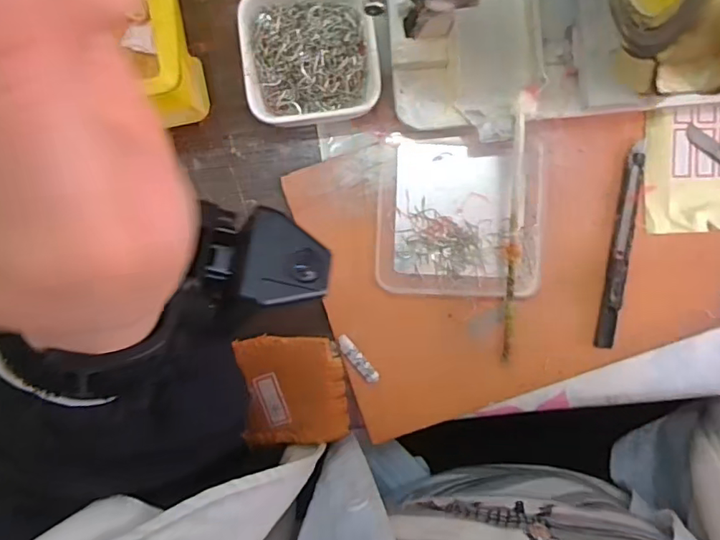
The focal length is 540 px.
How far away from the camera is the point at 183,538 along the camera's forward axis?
0.743 feet

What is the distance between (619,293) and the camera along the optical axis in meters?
0.345

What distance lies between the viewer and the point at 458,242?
1.156ft

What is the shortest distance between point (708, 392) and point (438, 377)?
0.176 metres

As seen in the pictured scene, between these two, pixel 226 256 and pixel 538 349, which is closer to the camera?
pixel 226 256

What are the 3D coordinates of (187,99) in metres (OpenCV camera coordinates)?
(-0.112, -0.111, 0.350)

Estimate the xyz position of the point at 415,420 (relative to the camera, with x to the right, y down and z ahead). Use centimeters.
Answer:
(3.7, 9.9, 35.7)

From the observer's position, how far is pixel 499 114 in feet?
1.078

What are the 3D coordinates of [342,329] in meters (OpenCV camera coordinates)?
(-0.011, 0.039, 0.358)

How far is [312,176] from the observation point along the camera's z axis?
0.356 m

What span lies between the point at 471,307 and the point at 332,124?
152 mm

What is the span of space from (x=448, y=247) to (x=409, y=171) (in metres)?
0.056

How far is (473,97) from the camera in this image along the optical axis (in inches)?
13.02

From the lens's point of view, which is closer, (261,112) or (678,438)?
(261,112)

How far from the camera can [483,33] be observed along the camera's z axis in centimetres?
33.0

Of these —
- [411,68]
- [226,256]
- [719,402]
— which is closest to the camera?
[226,256]

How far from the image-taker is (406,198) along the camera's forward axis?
1.162 feet

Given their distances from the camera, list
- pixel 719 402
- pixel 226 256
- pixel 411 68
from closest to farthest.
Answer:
1. pixel 226 256
2. pixel 411 68
3. pixel 719 402

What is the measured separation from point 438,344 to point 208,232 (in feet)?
0.703

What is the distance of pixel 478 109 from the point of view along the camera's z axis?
1.085ft

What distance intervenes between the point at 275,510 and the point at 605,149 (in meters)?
0.293

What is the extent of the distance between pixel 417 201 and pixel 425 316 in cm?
7.6
